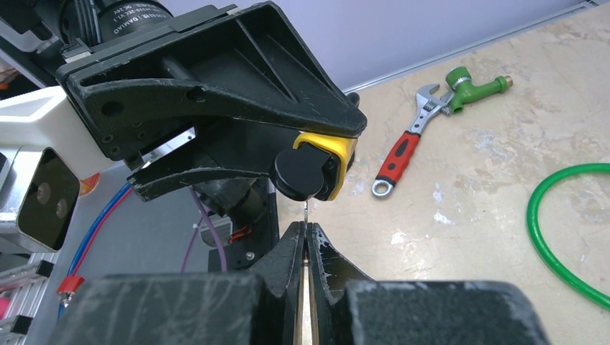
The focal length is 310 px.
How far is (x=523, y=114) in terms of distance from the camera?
494 mm

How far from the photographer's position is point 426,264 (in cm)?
41.7

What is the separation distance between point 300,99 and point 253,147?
5.7 cm

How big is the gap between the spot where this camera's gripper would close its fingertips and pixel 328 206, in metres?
0.374

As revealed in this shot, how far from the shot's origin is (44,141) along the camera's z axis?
5.46 inches

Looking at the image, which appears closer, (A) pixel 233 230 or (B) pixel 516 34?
(A) pixel 233 230

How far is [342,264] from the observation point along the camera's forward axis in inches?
3.57

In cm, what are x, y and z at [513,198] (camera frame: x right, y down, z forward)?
(27.9, 2.9, 42.7)

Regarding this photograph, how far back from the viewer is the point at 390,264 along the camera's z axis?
43.3cm

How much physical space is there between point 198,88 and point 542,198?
461 millimetres

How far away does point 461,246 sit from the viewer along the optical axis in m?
0.415

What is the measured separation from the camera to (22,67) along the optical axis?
37.4cm

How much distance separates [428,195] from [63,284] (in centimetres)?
66.5

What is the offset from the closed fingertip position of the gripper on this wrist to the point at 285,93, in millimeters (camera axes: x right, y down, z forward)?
(-10, -66, 2)

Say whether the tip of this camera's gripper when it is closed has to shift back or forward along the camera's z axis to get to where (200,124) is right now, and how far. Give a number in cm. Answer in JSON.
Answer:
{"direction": "forward", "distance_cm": 4.3}

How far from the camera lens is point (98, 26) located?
15.8cm

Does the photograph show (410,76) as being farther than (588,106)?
Yes

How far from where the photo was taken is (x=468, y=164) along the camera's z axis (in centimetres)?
47.7

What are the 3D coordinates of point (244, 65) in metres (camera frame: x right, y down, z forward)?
(-0.032, -0.055, 0.153)

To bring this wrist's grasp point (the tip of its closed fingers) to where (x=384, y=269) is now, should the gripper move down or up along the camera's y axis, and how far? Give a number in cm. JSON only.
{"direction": "down", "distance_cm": 10.3}

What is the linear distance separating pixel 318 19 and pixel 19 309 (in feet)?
2.652

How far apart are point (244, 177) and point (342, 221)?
0.322 meters

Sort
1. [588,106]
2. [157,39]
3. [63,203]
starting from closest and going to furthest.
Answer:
1. [157,39]
2. [63,203]
3. [588,106]

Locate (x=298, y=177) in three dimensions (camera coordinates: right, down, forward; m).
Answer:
(-0.005, 0.000, 0.122)

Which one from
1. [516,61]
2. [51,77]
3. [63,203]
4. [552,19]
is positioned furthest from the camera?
[552,19]

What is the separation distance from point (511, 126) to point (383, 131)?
202 mm

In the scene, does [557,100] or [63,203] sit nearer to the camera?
[63,203]
